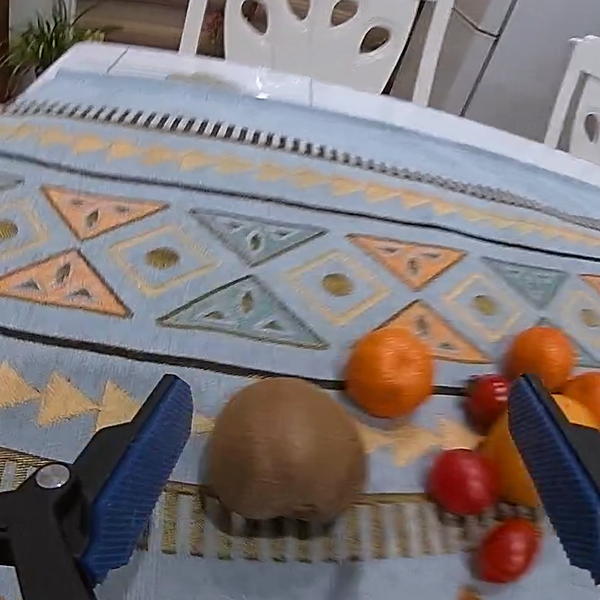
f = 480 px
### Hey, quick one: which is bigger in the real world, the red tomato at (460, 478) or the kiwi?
the kiwi

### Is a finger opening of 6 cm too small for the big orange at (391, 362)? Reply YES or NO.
NO

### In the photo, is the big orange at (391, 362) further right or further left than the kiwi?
right

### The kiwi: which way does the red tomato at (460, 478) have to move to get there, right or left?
left

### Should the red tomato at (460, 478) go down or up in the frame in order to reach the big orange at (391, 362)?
up

